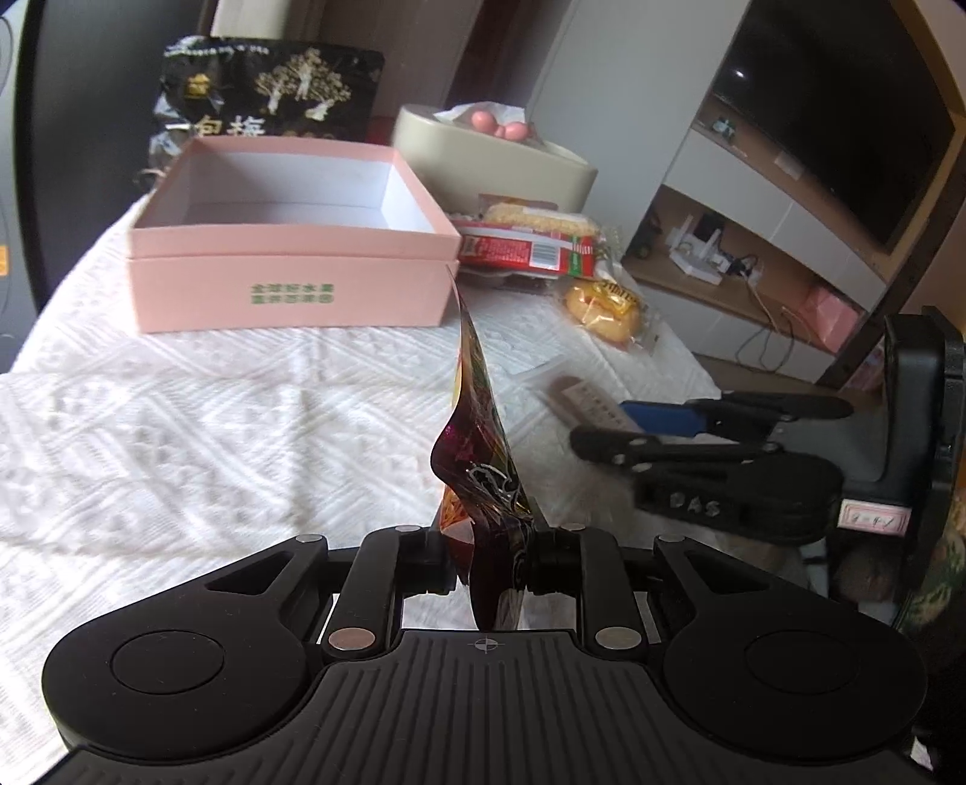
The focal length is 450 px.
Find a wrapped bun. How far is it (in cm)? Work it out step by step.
Location: (604, 302)
Edge pixels: (570, 286), (639, 330)
Apparent size = √((639 − 570)² + (330 − 286)²) = 82 px
Real size ≈ 6.7 cm
Distance = focal length × real size / apparent size = 450 × 6.7 / 82 = 36.8 cm
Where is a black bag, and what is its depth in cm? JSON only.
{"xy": [266, 97], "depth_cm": 33.2}
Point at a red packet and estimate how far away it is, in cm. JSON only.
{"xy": [525, 251], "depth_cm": 33.7}
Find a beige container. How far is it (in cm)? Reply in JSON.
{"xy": [495, 162], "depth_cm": 42.1}
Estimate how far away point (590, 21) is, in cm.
74.7
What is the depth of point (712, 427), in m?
0.232
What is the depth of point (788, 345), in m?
1.700
